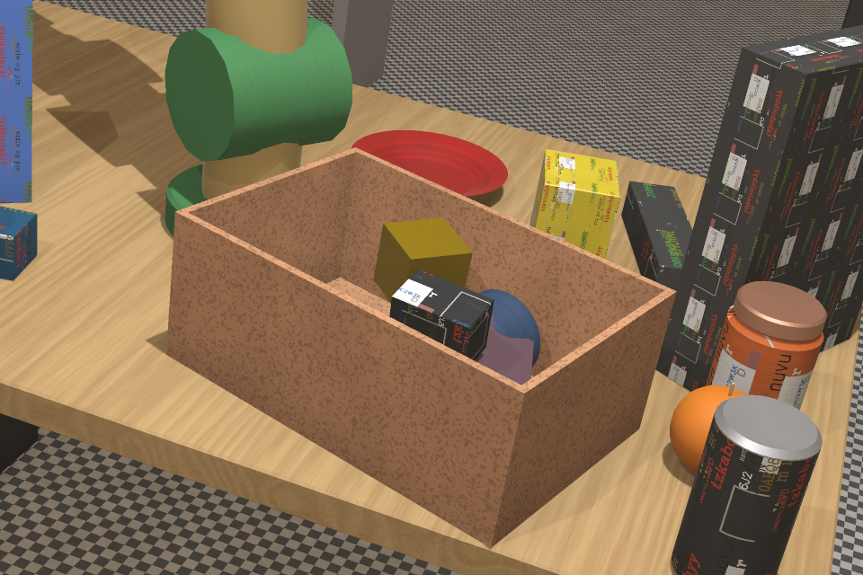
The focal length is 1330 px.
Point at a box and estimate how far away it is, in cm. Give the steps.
Pixel: (444, 313)
Edge pixels: (400, 288), (487, 332)
Size in pixels = √((487 − 400)² + (332 − 288)²) = 97 px
Physical size ≈ 6.8 cm
Distance = focal length × physical size ÷ size in pixels = 1330 × 6.8 ÷ 97 = 93.2 cm
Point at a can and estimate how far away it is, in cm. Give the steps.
Pixel: (747, 489)
Edge pixels: (694, 477), (799, 509)
Size in pixels = √((799 − 694)² + (509 − 477)²) = 110 px
Physical size ≈ 6.5 cm
Distance = focal length × physical size ÷ size in pixels = 1330 × 6.5 ÷ 110 = 78.6 cm
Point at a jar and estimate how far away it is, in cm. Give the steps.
Pixel: (769, 342)
Edge pixels: (723, 328), (817, 356)
Size in pixels = √((817 − 723)² + (356 − 328)²) = 98 px
Physical size ≈ 6.9 cm
Distance = focal length × physical size ÷ size in pixels = 1330 × 6.9 ÷ 98 = 93.6 cm
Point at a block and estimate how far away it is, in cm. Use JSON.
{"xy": [421, 253], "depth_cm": 95.5}
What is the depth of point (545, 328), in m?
1.022
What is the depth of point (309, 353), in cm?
90.3
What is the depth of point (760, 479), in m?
0.791
